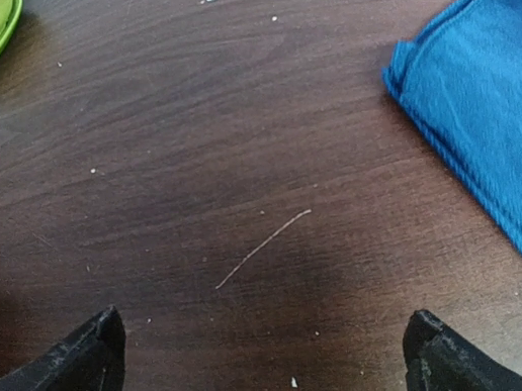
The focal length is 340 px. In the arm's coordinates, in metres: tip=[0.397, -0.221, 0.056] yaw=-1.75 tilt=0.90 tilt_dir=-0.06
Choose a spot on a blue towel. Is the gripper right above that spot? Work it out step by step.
Blue towel: at (487, 92)
Going straight down, the gripper lands at: (280, 330)
Error right in the image ≈ 0.115 m
Error up in the image ≈ 0.107 m
Image right, in the arm's axes = (cos(yaw), sin(yaw)) = (cos(-1.75), sin(-1.75)) = (-0.178, -0.984)
Image up, in the arm's axes = (-sin(yaw), cos(yaw)) = (0.984, -0.178)
Move = error right × image right + error up × image up = 0.115 × (-0.178, -0.984) + 0.107 × (0.984, -0.178) = (0.085, -0.132) m
Goal = tip + move = (0.397, -0.221) + (0.085, -0.132) = (0.482, -0.353) m
Length of the move = √(0.085² + (-0.132)²) = 0.157 m
Lined up (within 0.02 m)? 0.157 ≥ 0.02, so no
